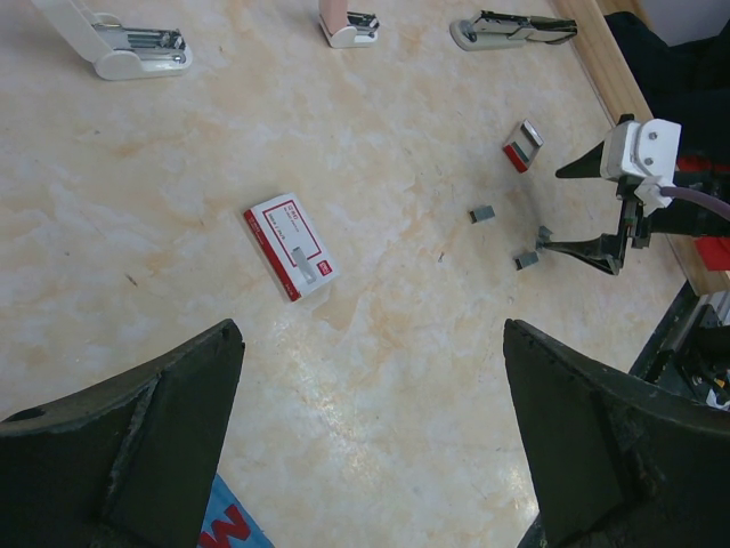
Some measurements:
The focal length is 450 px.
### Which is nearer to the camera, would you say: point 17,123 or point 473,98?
Should be point 17,123.

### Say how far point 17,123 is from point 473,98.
About 42.2 cm apart.

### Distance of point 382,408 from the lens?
Depth: 32.4 cm.

